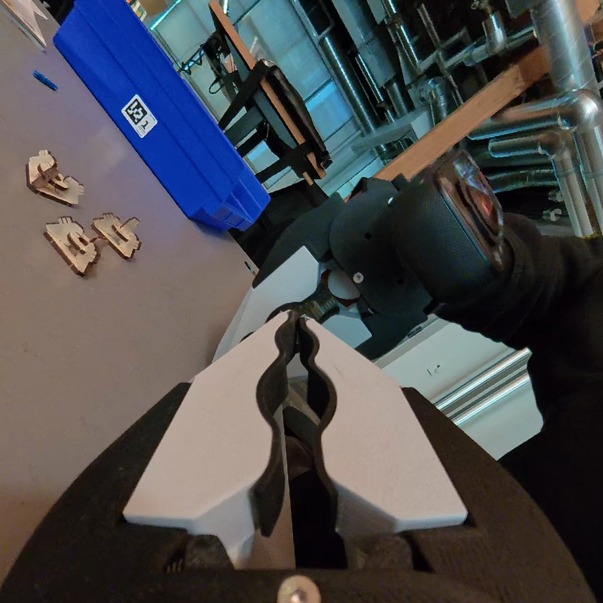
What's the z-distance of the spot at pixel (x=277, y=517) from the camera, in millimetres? 192mm
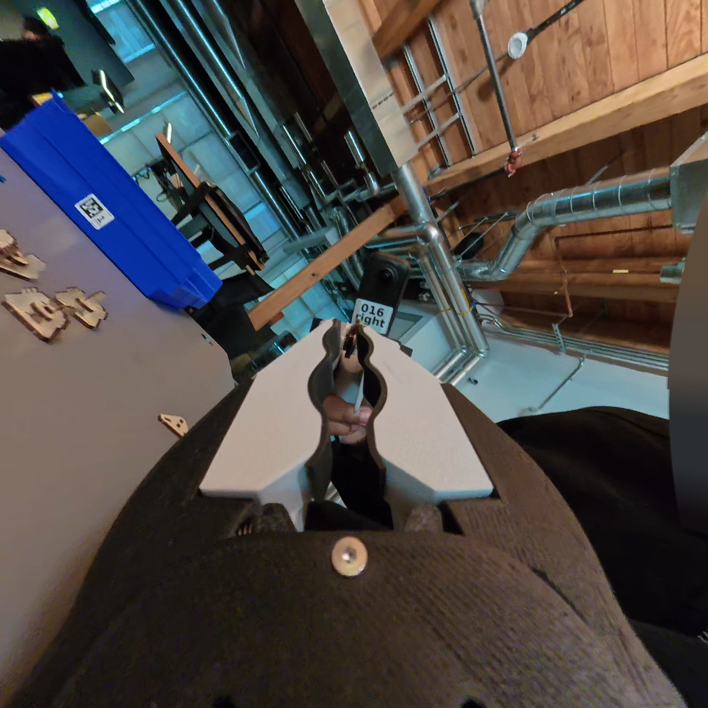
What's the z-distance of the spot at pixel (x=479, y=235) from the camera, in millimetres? 3258mm
